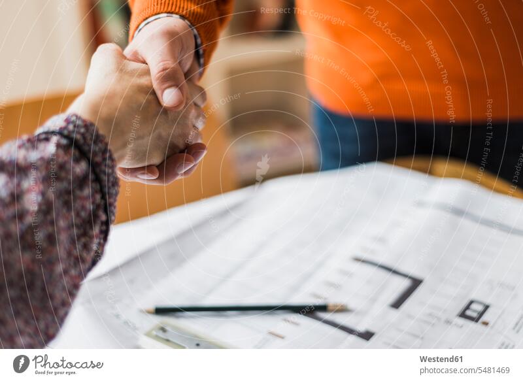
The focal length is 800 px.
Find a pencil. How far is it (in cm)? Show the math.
Position in the image: (252, 307)
Endpoints: (146, 309), (346, 307)
Size in the image = √((346 − 146)² + (309 − 307)²) = 200 px
Physical size ≈ 17.0 cm
Depth = focal length × physical size ÷ size in the image = 800 × 17.0 ÷ 200 = 68.0 cm
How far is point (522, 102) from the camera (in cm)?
76.7
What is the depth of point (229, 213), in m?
0.844
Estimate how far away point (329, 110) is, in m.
0.889
